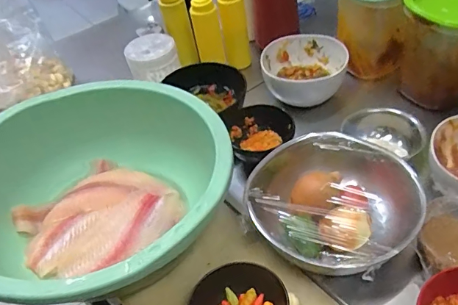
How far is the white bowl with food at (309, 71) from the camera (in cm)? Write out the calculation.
Edge pixels: (260, 68), (347, 68)
Physical span ≈ 15.7 cm
Apparent span = 347 - 260 = 87 px
Focal length ≈ 420 px
Depth = focal length * physical span / apparent span = 420 * 15.7 / 87 = 75.8 cm
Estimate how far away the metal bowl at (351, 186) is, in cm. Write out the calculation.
Edge pixels: (243, 201), (426, 201)
Physical span ≈ 24.2 cm
Apparent span = 426 - 243 = 183 px
Depth = focal length * physical span / apparent span = 420 * 24.2 / 183 = 55.5 cm
